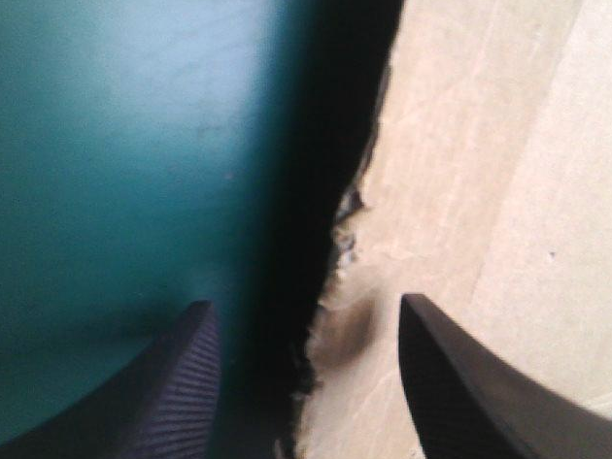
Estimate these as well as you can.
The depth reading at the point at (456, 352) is 3.5 inches.
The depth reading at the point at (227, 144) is 4.6 inches.
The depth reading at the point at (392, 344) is 5.7 inches.
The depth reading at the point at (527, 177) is 6.9 inches.
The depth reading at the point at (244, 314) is 5.4 inches.
